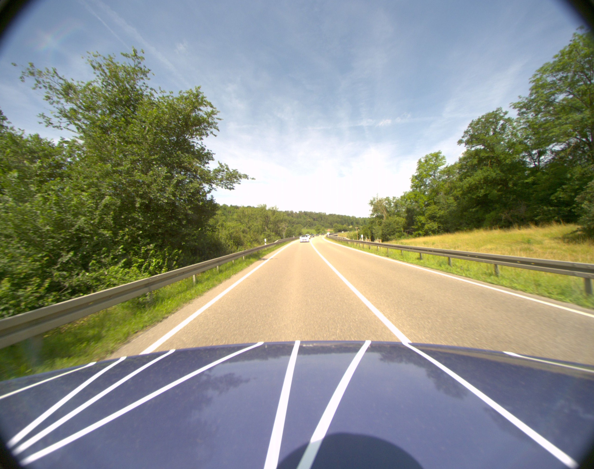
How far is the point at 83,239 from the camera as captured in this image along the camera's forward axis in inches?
265

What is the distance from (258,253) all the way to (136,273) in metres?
9.09

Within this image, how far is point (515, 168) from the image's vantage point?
3176 centimetres

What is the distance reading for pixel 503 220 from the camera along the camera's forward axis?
3319cm

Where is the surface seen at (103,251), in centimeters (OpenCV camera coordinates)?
(-646, 47, 694)

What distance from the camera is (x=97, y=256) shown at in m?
6.95

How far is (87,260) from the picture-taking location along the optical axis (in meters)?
6.79

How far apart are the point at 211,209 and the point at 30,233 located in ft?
20.8

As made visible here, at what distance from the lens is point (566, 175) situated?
81.7 ft

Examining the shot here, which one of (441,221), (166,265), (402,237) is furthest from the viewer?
(402,237)

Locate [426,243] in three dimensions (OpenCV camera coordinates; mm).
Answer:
(20045, 1036, 32475)

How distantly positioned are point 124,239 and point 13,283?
11.3 feet

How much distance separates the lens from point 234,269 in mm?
9842

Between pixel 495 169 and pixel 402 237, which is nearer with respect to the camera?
pixel 495 169

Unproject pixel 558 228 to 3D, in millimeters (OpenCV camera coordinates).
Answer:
(26842, -855, 21484)

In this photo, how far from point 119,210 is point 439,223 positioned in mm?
56204

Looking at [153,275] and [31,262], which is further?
[153,275]

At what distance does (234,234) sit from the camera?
73.9 ft

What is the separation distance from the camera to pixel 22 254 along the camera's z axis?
6053 mm

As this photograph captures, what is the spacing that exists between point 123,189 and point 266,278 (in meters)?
6.57

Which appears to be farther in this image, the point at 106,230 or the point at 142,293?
the point at 106,230

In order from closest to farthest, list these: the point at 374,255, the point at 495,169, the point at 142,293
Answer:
the point at 142,293, the point at 374,255, the point at 495,169

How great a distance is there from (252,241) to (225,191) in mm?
19466
